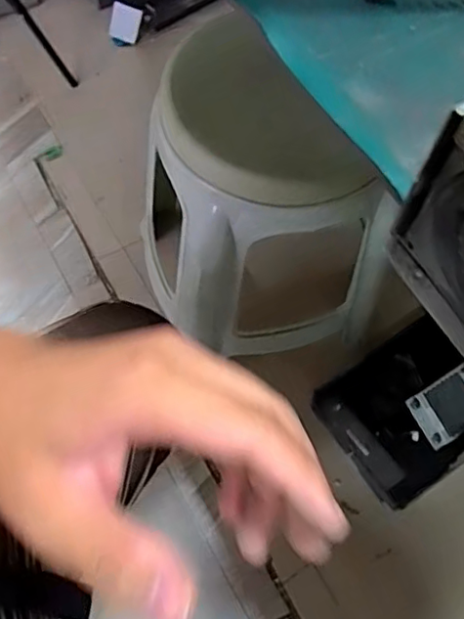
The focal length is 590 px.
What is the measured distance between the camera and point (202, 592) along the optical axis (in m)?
0.874

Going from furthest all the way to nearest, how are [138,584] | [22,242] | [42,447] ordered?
[22,242] → [42,447] → [138,584]

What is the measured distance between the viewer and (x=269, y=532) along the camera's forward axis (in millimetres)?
241

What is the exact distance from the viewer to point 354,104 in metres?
0.300

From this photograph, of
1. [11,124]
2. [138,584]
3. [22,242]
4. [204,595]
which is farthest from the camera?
[11,124]

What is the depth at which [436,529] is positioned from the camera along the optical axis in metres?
0.919

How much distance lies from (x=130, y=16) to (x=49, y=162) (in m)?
0.386

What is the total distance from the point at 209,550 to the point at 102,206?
0.633 m

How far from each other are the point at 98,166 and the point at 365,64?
94.4 centimetres

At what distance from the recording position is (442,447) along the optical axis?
0.906 metres

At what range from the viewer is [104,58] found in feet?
4.253

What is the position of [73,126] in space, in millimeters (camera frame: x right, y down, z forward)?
(-329, -382, 1217)

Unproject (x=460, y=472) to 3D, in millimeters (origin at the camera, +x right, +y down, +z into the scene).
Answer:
(351, 247, 932)

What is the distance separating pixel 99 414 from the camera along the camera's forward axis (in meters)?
0.203

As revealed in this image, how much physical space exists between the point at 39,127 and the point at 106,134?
14.0 cm

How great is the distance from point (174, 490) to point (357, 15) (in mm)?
754

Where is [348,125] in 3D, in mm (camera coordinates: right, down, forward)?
(59, -94, 294)

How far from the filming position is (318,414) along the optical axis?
98.5 centimetres

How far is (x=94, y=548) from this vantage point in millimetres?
194

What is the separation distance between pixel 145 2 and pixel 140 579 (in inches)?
54.28

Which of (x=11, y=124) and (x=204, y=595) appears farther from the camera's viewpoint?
(x=11, y=124)

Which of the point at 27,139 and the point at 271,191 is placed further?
the point at 27,139

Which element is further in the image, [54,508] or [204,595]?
[204,595]
